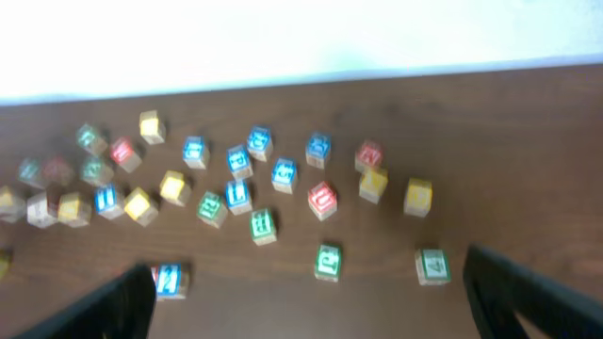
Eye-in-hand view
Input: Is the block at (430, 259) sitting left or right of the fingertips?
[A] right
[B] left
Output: A
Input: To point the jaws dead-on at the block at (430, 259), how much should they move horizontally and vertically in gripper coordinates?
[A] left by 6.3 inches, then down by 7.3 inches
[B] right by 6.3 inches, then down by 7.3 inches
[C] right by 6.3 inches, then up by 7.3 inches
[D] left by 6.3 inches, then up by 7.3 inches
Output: B
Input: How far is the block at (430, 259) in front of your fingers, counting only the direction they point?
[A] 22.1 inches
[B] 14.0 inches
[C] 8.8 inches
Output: C
